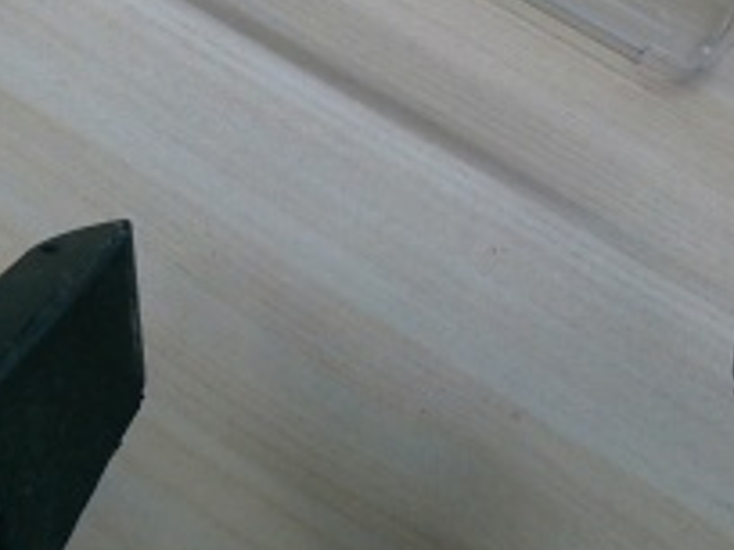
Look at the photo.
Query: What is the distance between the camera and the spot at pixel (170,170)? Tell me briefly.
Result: The camera is 14.4 cm from the spot at pixel (170,170).
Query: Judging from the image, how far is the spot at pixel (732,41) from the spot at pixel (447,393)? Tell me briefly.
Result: approx 10.2 cm
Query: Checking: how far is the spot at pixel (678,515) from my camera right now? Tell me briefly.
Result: The camera is 13.6 cm from the spot at pixel (678,515).
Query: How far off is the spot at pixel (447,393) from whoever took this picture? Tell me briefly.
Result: Looks like 13.8 cm.
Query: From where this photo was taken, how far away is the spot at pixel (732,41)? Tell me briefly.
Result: Roughly 16.8 cm.
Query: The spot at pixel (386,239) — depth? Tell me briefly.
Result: 14.5 cm or so.
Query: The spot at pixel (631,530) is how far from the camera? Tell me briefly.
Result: The spot at pixel (631,530) sits about 13.4 cm away.
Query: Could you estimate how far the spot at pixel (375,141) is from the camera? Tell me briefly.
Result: Its depth is about 15.1 cm.
